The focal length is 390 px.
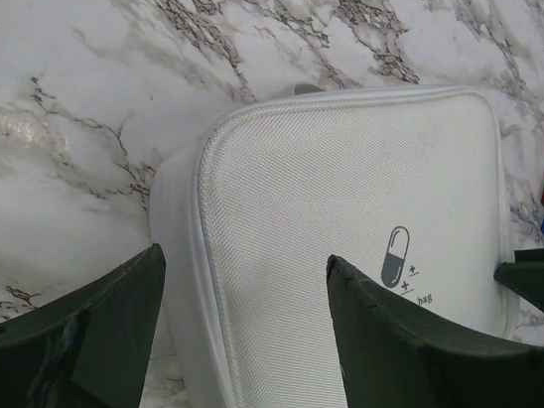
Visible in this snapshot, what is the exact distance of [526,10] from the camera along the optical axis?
0.503m

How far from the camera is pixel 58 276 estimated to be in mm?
225

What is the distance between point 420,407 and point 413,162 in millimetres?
211

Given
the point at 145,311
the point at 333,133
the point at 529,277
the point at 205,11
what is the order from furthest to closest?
the point at 529,277 → the point at 205,11 → the point at 333,133 → the point at 145,311

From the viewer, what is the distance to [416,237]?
0.259 m

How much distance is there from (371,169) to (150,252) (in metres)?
0.147

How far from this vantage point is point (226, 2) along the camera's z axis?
28.0 cm

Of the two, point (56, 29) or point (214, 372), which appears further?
point (56, 29)

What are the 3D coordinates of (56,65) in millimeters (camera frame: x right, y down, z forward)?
(-125, -81, 222)

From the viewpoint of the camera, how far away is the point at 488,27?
45.9 centimetres

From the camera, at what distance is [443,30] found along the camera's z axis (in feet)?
1.357

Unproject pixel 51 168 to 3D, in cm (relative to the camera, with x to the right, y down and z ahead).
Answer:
(-12.9, -2.1, 22.2)

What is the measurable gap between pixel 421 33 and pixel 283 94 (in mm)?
186

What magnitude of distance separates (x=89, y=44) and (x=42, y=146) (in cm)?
6.8

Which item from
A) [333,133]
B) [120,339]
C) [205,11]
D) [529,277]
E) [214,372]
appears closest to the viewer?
[120,339]

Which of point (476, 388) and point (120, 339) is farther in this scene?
point (120, 339)

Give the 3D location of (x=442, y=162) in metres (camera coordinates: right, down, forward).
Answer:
(0.117, -0.029, 0.272)

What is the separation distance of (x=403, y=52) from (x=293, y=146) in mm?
243

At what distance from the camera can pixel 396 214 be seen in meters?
0.248

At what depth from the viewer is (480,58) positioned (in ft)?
1.484

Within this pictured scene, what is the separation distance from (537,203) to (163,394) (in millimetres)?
534

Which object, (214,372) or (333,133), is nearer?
(214,372)

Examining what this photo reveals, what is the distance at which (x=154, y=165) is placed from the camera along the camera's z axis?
0.835 ft
